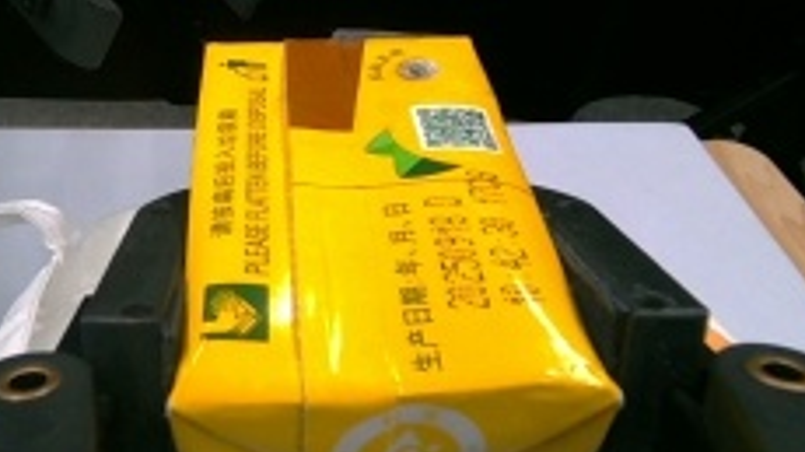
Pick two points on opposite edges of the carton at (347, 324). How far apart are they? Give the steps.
True size ≈ 3.7 cm
Edge pixels: (187, 324), (579, 324)
Apparent size = 579 − 187 = 392 px
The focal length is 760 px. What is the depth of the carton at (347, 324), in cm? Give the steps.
Depth = focal length × true size / apparent size = 760 × 3.7 / 392 = 7.2 cm
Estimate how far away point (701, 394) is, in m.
0.070
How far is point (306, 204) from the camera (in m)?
0.082
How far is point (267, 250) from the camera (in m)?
0.077
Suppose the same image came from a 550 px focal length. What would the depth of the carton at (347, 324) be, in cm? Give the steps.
Depth = focal length × true size / apparent size = 550 × 3.7 / 392 = 5.2 cm
